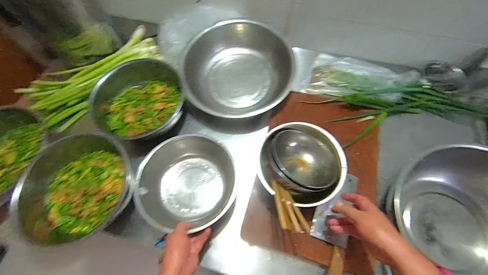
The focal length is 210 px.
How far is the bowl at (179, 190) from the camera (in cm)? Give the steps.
Endpoints: (134, 184), (236, 184)
Actual size ≈ 27.4 cm
Size in the image = 236 - 134 = 102 px
Depth = focal length * actual size / size in the image = 210 * 27.4 / 102 = 56.4 cm
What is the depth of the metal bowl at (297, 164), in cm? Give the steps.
Endpoints: (258, 165), (347, 165)
Actual size ≈ 23.0 cm
Size in the image = 347 - 258 = 89 px
Depth = focal length * actual size / size in the image = 210 * 23.0 / 89 = 54.3 cm
